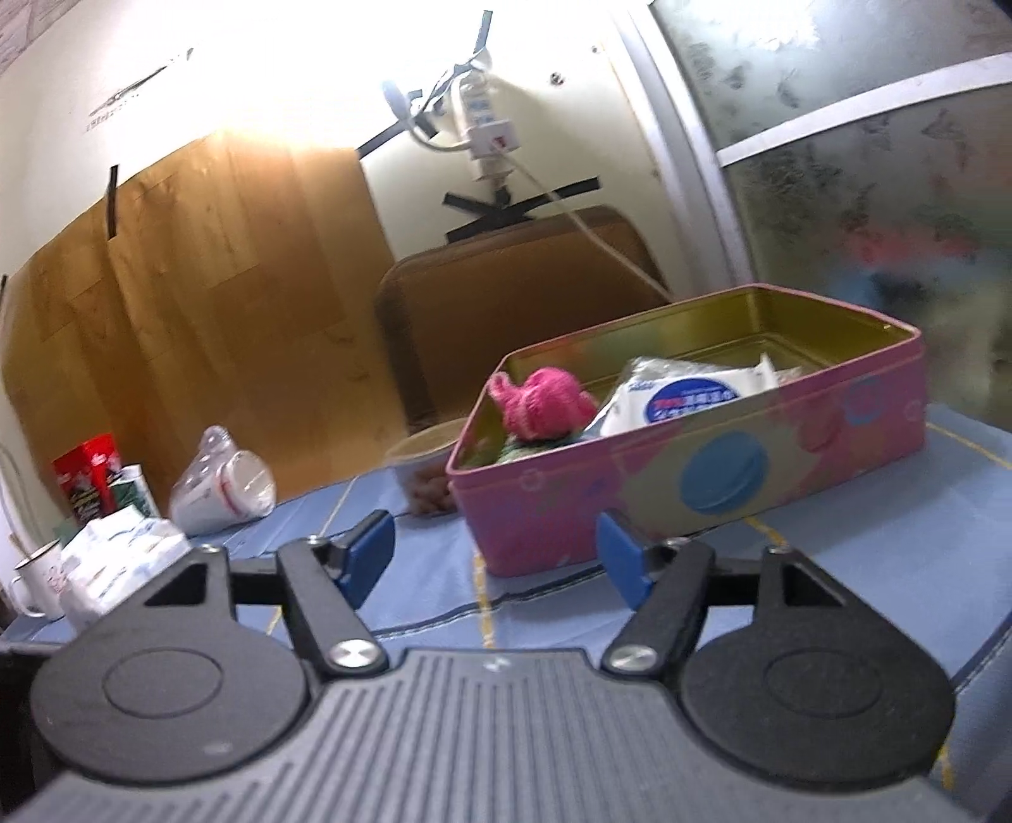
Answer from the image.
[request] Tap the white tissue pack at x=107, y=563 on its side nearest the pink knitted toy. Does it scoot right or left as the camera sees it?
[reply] left
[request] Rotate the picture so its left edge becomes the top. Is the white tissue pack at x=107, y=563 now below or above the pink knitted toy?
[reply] above
